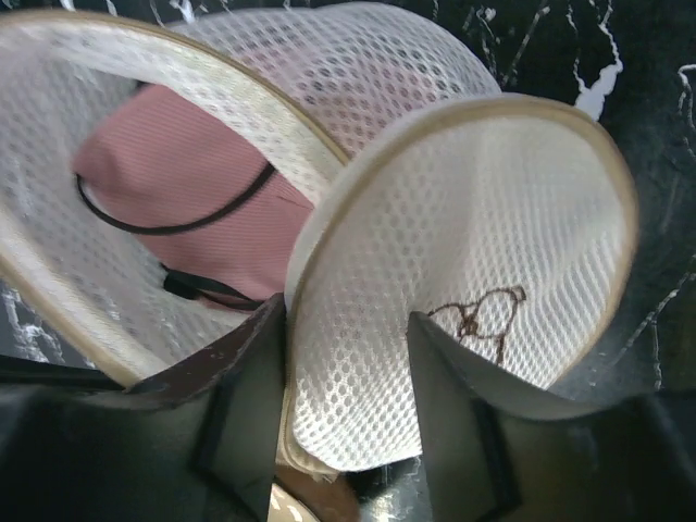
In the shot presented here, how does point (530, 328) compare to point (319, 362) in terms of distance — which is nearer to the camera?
point (319, 362)

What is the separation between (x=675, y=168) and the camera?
17.5 cm

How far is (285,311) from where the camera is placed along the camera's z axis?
132 millimetres

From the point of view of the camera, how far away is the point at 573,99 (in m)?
0.183

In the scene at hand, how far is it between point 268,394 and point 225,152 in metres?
0.099

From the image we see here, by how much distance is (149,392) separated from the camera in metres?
0.073

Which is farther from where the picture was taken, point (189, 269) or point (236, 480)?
point (189, 269)

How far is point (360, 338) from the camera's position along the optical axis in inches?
5.47

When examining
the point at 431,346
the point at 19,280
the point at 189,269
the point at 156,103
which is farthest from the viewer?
the point at 189,269

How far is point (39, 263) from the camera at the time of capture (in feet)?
0.447

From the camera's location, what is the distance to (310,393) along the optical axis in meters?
0.144

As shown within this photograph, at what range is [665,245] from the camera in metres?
0.185

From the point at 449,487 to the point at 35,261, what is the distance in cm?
14.0

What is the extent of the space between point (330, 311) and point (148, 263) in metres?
0.091

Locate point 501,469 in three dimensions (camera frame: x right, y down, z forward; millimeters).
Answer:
(22, 30, 62)

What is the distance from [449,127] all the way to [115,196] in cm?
12.7

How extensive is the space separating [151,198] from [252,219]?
0.040 metres

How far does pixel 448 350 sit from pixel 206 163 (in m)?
0.119

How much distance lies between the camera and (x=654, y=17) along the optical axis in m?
0.164

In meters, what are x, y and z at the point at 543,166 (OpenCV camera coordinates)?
(0.062, -0.032, 0.138)

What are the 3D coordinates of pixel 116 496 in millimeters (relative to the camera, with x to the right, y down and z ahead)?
(-25, 25, 46)

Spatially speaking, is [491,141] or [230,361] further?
[491,141]

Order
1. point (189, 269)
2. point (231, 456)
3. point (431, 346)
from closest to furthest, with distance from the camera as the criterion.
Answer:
point (231, 456) < point (431, 346) < point (189, 269)
